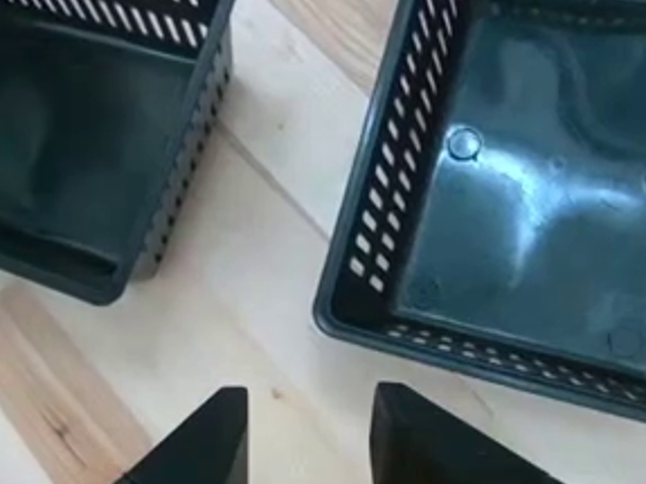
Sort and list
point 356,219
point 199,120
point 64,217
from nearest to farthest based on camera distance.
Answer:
1. point 356,219
2. point 199,120
3. point 64,217

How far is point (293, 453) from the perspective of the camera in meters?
0.24

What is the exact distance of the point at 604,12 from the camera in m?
0.26

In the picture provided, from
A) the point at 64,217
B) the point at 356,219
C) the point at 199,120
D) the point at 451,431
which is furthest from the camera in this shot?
the point at 64,217

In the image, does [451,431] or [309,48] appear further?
[309,48]

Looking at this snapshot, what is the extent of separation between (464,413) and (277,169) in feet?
0.34

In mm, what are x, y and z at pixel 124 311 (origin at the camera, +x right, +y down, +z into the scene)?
(-73, 26, 262)

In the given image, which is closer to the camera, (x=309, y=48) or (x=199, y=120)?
(x=199, y=120)

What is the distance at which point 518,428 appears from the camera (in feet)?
0.77

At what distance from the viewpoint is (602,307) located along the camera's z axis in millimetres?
236

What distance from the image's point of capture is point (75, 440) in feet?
0.83

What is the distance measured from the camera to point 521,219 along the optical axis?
247 mm

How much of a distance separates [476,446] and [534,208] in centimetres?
17.4

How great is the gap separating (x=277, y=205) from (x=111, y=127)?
0.07 m

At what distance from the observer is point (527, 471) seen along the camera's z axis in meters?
0.08

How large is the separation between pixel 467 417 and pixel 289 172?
0.10 m

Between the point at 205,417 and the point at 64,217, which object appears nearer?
the point at 205,417

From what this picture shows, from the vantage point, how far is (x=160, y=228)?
9.35 inches

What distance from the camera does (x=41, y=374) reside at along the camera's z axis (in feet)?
0.86

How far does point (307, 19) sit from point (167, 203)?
0.09 m

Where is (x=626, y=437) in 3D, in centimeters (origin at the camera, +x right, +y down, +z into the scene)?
(9.2, 6.0, 22.8)

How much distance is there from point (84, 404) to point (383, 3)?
7.12 inches

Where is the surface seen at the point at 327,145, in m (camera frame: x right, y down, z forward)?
(0.001, -0.034, 0.264)
